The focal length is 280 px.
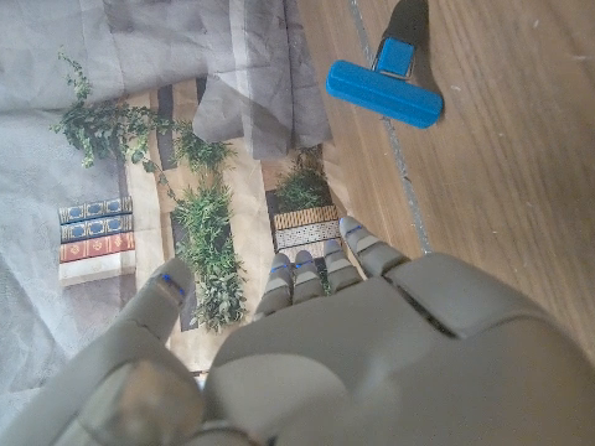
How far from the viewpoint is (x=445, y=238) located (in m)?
0.220

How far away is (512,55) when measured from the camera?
0.413 ft

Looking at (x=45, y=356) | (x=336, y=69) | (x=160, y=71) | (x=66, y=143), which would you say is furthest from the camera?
(x=160, y=71)

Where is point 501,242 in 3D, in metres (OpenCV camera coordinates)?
(0.118, 0.010, 0.160)

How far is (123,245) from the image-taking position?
0.512 meters

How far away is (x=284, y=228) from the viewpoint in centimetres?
51.1

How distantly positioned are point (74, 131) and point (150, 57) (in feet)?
0.679

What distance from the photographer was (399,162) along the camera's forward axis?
271 millimetres

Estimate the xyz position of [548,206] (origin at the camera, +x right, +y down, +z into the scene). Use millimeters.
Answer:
(113, -7, 126)

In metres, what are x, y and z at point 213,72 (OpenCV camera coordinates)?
(-0.177, -0.291, 0.592)

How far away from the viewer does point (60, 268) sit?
0.508 m

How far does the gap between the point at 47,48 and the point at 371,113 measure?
709mm

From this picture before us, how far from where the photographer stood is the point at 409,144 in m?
0.240

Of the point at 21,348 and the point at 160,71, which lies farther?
the point at 160,71

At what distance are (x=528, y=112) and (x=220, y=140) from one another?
1.589ft

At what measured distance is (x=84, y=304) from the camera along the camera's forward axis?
0.494 m

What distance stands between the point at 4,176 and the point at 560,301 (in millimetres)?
821

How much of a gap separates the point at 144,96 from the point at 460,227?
0.623m

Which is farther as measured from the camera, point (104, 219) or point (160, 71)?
point (160, 71)

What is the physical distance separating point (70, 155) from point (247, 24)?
423 mm

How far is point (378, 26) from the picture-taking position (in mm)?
246

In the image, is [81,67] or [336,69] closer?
[336,69]

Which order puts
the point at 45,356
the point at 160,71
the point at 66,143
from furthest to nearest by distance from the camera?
the point at 160,71
the point at 66,143
the point at 45,356
